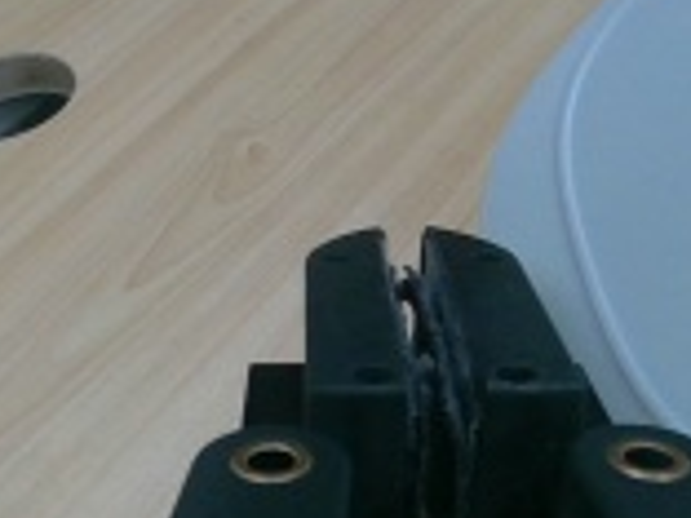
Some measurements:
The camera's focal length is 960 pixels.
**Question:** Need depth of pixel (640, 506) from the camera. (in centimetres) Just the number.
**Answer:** 6.5

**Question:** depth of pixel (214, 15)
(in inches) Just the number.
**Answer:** 14.2

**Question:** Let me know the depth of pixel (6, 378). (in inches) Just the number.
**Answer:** 9.7

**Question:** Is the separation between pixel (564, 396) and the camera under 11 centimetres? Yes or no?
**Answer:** Yes

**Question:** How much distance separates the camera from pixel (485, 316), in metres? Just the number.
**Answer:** 0.089

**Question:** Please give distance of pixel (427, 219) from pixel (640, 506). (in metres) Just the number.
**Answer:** 0.212

